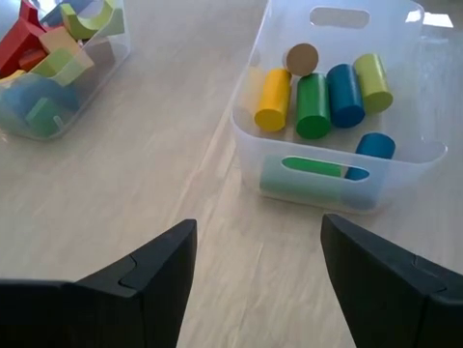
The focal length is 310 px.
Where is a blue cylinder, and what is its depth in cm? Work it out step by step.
Pixel: (344, 88)
Endpoints: (329, 97), (361, 94)
Size in the image = sqrt((361 - 329)^2 + (97 - 94)^2) = 32 px
True size ≈ 2.8 cm
Distance from the camera = focal length * true size / size in the image = 310 * 2.8 / 32 = 27.1 cm
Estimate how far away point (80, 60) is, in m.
0.317
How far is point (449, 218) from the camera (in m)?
0.247
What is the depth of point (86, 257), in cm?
24.7
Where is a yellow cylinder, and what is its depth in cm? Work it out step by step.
Pixel: (271, 112)
Endpoints: (261, 97), (288, 102)
Size in the image = sqrt((288 - 261)^2 + (102 - 97)^2) = 27 px
True size ≈ 2.6 cm
Distance from the camera = focal length * true size / size in the image = 310 * 2.6 / 27 = 29.9 cm
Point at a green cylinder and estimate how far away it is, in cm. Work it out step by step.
Pixel: (312, 90)
Endpoints: (296, 106), (328, 106)
Size in the image = 328 - 296 = 32 px
True size ≈ 2.8 cm
Distance from the camera = focal length * true size / size in the image = 310 * 2.8 / 32 = 27.1 cm
